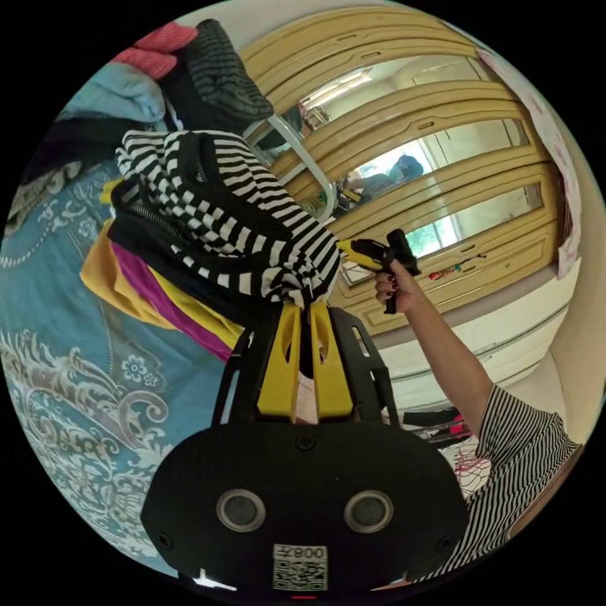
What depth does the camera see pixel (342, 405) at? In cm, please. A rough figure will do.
The camera is 6 cm from pixel (342, 405).
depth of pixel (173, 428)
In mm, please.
Roughly 186 mm.
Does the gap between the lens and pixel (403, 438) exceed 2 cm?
yep
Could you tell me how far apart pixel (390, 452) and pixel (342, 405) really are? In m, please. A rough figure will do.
About 0.03 m.
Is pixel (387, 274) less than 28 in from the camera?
yep
